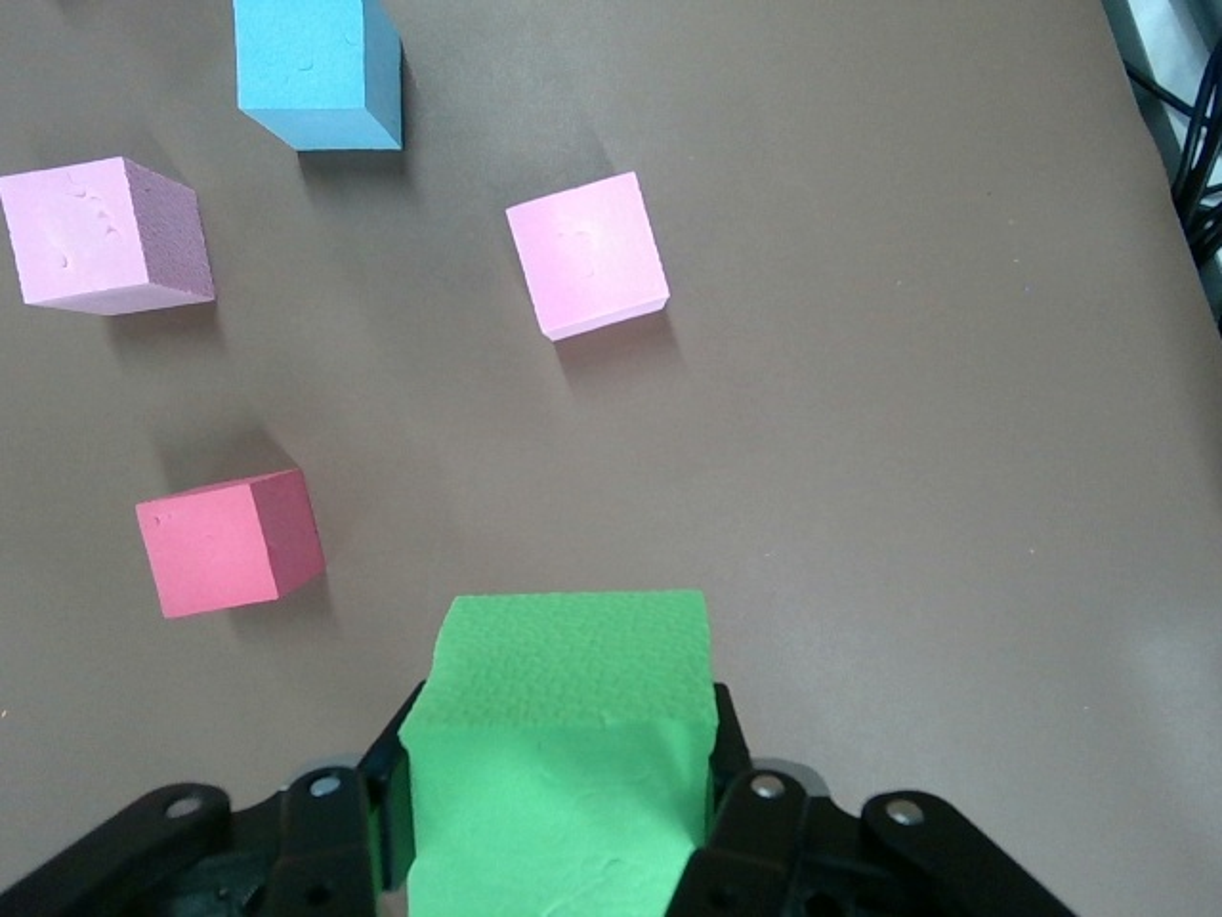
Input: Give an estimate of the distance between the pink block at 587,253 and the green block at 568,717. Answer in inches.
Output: It comes to 10 inches.
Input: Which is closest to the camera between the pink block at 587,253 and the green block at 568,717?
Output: The green block is in front.
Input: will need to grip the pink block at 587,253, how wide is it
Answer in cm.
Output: I'd put it at 6 centimetres.
